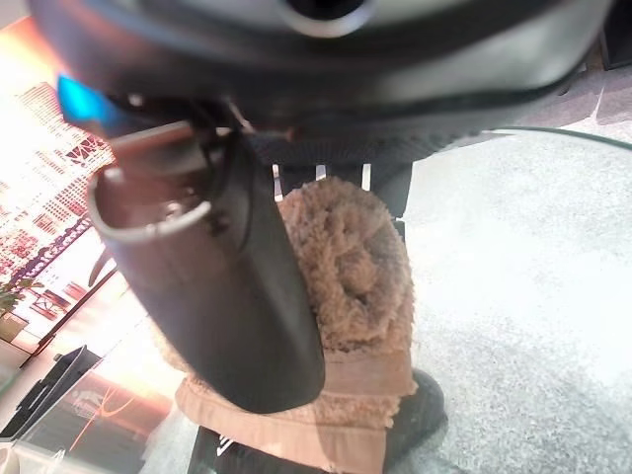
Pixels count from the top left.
Operator: How far into the scene is the point at [280, 28], counting from the camera? No need to be exact.
Robot: Roughly 39 millimeters from the viewpoint.
Operator: How far into the scene is the point at [414, 81], counting from the camera? No need to be exact.
Robot: Roughly 45 millimeters from the viewpoint.
Operator: How far into the scene is the point at [248, 380], counting from the camera? No need to be exact.
Robot: Roughly 74 millimeters from the viewpoint.
Operator: How far into the scene is the point at [209, 370], counting from the camera? No need to be exact.
Robot: Roughly 67 millimeters from the viewpoint.
Operator: How far into the scene is the point at [418, 53], counting from the camera? No need to be exact.
Robot: Roughly 42 millimeters from the viewpoint.
Operator: How far into the scene is the point at [137, 266], counting from the camera? No need to be exact.
Robot: Roughly 47 millimeters from the viewpoint.
Operator: How far is the point at [576, 34] from me, looking through this camera? No need to be exact.
Robot: Estimated at 43 millimeters.
